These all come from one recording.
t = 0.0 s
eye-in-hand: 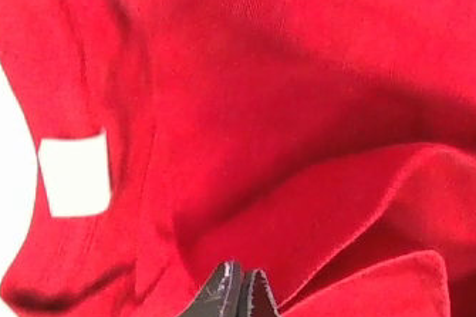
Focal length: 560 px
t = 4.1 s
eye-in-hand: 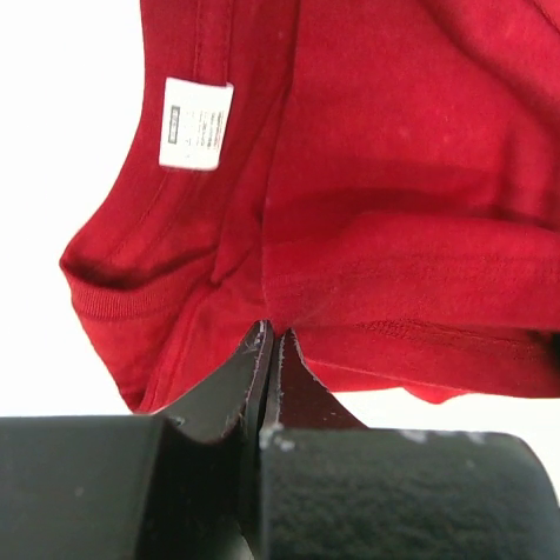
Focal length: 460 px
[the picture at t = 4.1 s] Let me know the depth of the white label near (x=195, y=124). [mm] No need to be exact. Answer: Approx. 144mm
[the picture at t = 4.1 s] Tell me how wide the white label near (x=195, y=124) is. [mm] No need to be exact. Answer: Approx. 20mm
